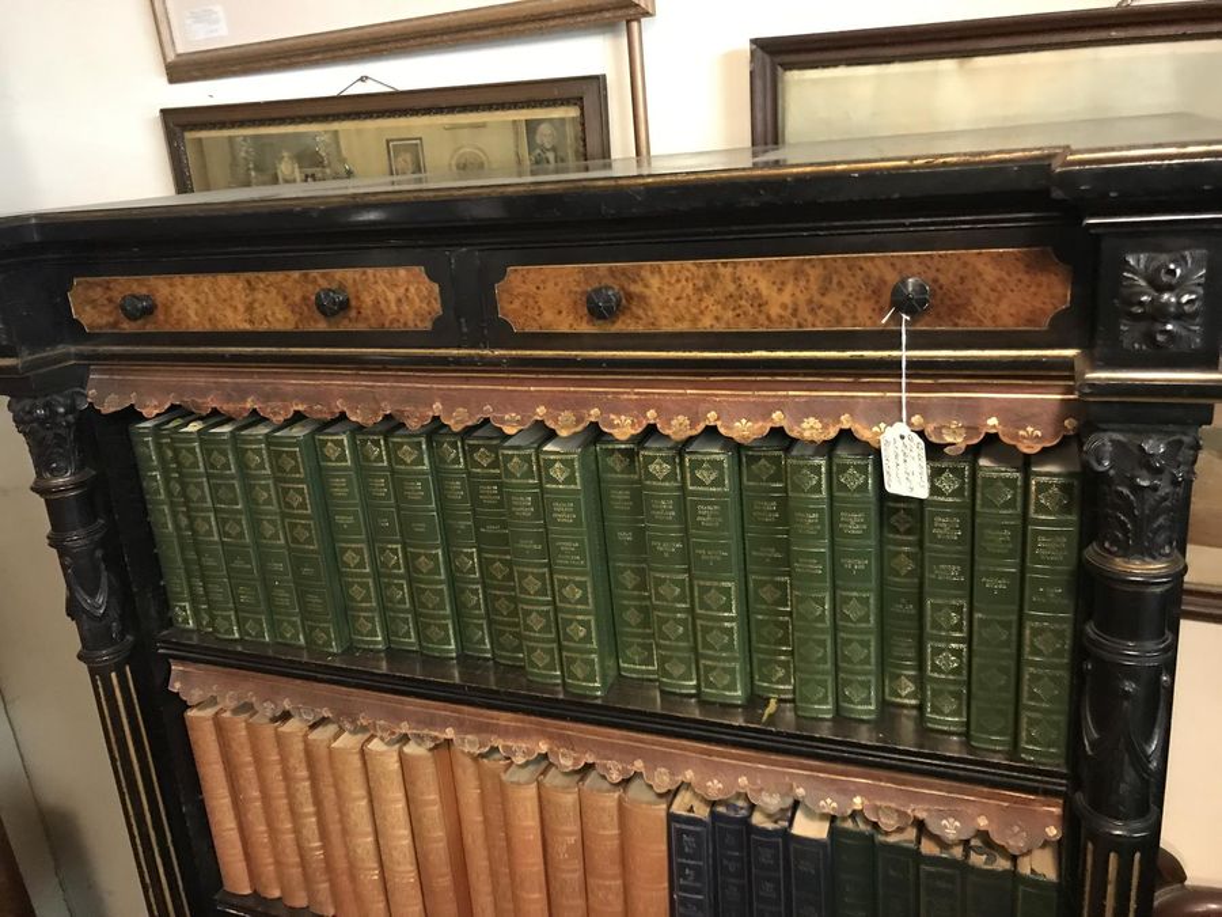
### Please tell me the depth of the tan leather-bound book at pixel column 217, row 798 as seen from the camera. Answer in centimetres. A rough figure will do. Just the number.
124

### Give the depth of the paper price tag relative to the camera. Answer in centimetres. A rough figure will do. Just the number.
91

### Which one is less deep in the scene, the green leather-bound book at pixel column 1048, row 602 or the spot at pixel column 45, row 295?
green leather-bound book at pixel column 1048, row 602

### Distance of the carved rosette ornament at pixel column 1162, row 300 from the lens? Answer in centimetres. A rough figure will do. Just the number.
81

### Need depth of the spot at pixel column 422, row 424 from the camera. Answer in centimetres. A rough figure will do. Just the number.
105

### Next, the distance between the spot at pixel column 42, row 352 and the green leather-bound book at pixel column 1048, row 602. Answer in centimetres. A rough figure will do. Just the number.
70

